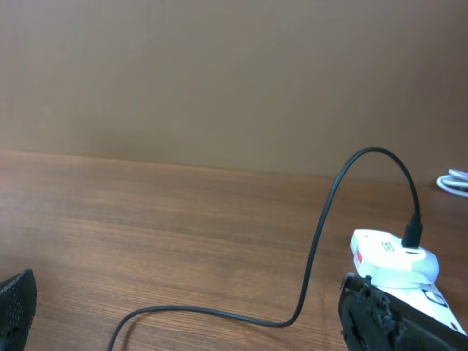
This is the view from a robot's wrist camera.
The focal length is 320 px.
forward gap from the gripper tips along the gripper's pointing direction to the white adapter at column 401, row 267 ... 16.5 cm.
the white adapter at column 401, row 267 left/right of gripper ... Right.
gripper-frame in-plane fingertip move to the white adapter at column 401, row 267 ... 20.2 cm right; 13.4 cm down.
